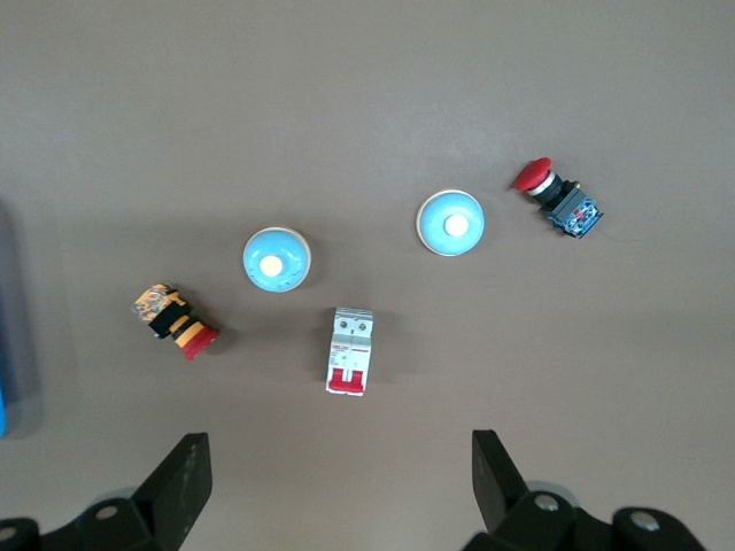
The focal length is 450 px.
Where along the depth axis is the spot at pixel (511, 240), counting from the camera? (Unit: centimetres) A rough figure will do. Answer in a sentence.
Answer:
The spot at pixel (511, 240) has a depth from the camera of 44 centimetres.
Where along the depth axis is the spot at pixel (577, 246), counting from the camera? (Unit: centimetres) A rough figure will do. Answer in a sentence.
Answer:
The spot at pixel (577, 246) has a depth from the camera of 44 centimetres.
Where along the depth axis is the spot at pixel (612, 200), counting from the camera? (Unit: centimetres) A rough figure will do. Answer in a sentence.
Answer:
The spot at pixel (612, 200) has a depth from the camera of 43 centimetres.
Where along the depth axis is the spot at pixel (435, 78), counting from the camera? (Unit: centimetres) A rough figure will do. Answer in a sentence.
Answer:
The spot at pixel (435, 78) has a depth from the camera of 41 centimetres.
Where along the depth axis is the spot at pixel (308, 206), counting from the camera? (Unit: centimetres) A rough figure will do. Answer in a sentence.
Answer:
The spot at pixel (308, 206) has a depth from the camera of 43 centimetres.
